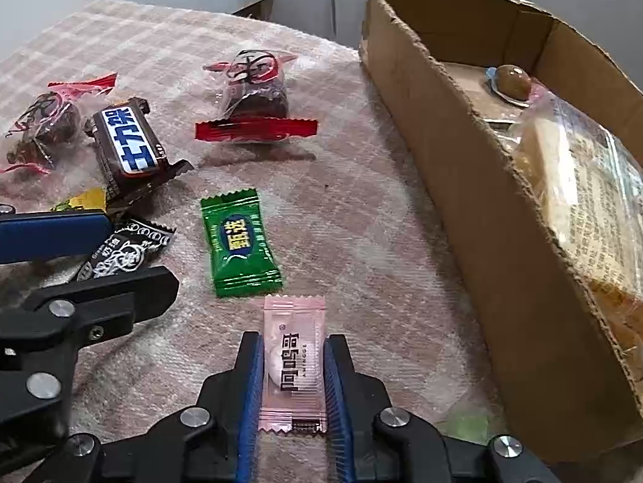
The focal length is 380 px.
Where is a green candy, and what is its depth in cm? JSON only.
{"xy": [243, 268], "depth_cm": 13.6}
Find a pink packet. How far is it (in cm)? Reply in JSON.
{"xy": [294, 405], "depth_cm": 11.3}
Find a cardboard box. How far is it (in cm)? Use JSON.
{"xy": [573, 400], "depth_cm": 7.2}
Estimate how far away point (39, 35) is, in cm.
28.0
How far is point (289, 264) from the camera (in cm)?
14.3
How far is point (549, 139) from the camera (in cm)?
13.2
